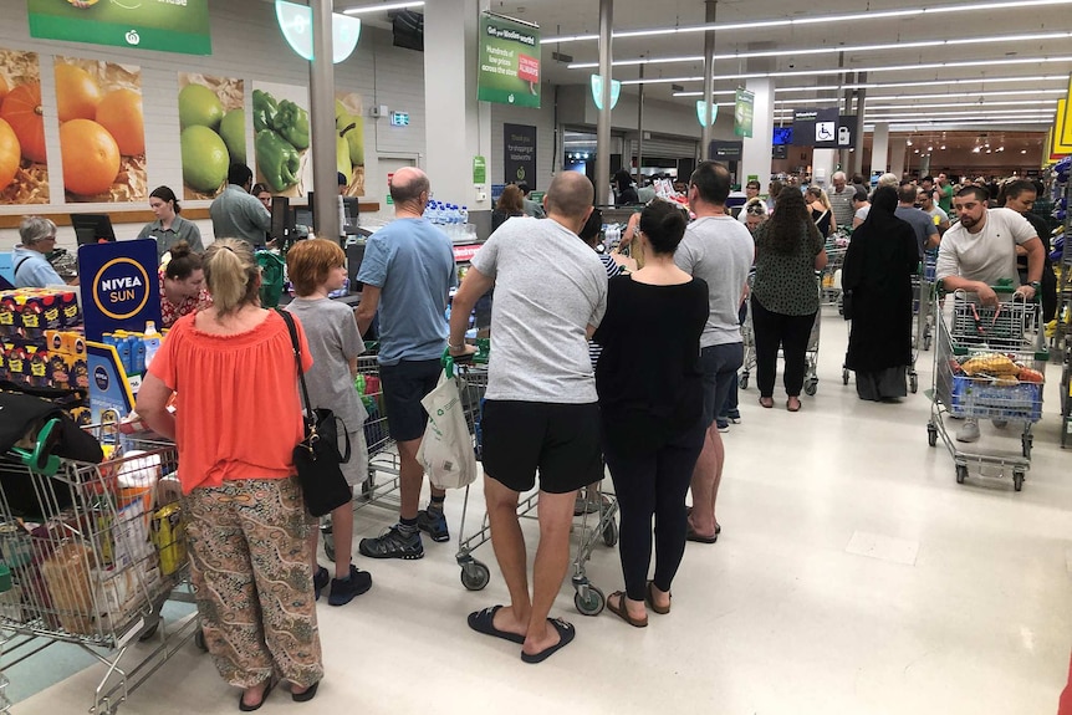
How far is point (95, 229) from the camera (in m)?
6.59
